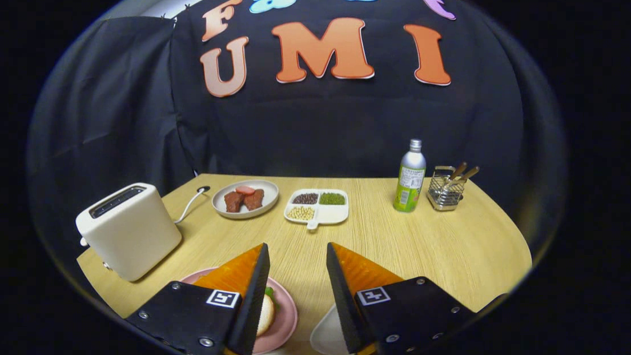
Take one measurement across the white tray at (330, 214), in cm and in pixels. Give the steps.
True size ≈ 15.4 cm
Edges: (285, 209), (349, 209)
Size in pixels = 349 - 285 = 64 px
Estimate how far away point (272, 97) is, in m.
0.72
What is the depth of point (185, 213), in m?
0.46
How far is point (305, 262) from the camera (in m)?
0.29
